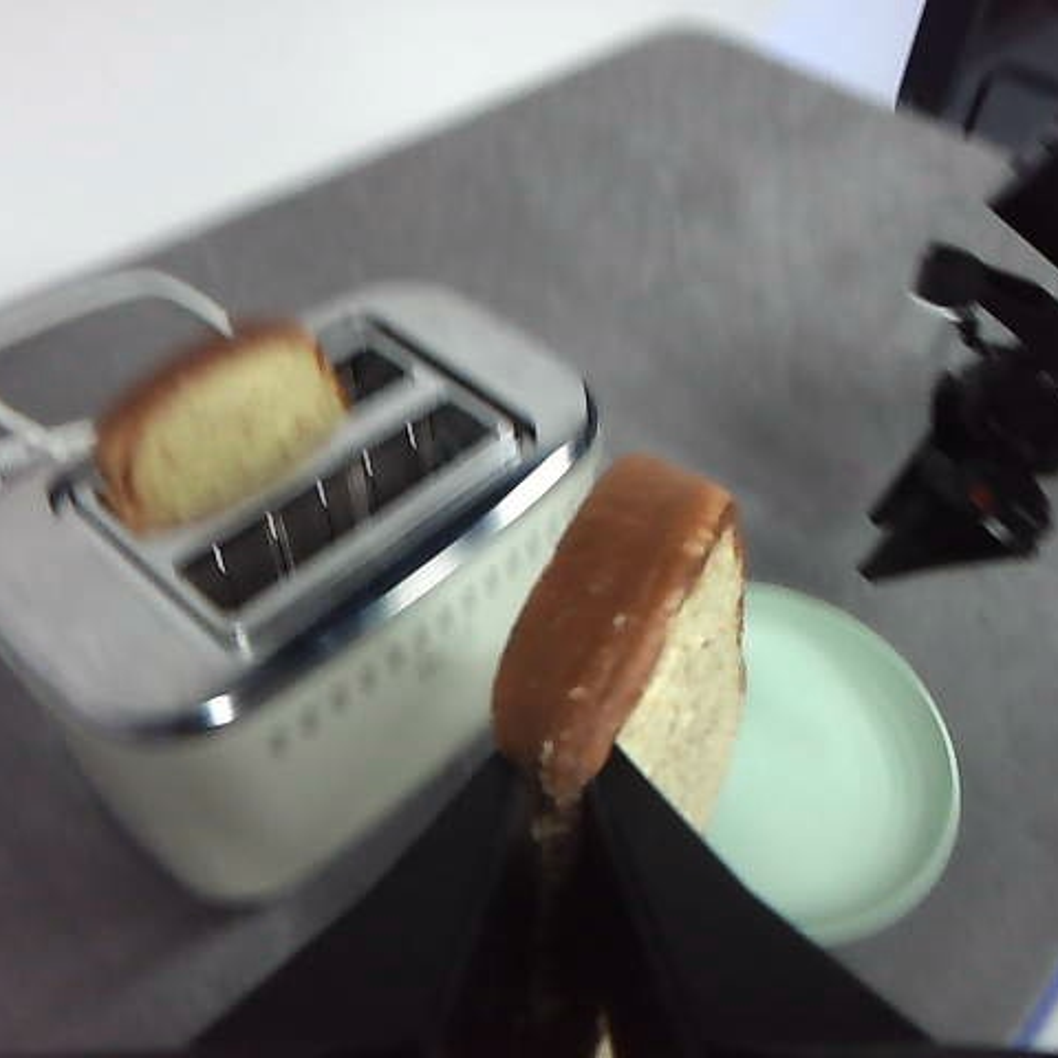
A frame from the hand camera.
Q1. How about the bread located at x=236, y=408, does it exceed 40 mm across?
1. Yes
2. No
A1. 1. Yes

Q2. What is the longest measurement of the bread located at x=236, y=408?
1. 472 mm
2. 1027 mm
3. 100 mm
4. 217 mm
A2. 3. 100 mm

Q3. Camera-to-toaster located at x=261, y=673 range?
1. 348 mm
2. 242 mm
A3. 1. 348 mm

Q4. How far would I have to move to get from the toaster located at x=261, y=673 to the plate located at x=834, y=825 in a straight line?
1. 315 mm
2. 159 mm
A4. 1. 315 mm

